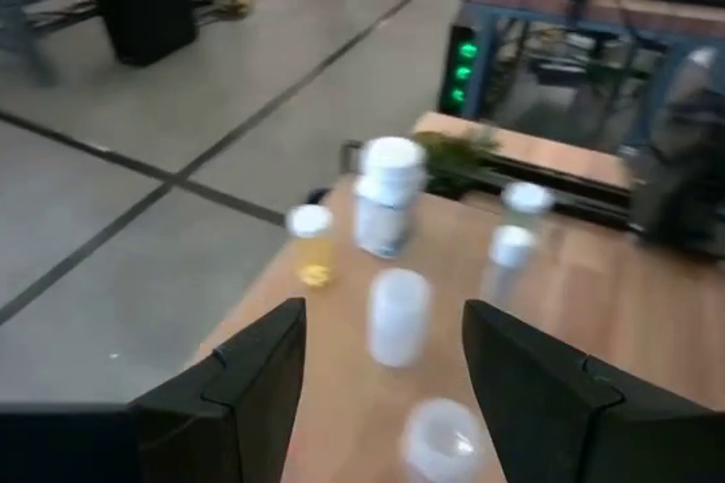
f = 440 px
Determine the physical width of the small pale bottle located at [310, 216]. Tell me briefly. To fit around the small pale bottle located at [310, 216], the fingers should spread 2.7 centimetres.
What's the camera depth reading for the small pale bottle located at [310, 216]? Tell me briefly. The small pale bottle located at [310, 216] sits 28.8 centimetres from the camera.
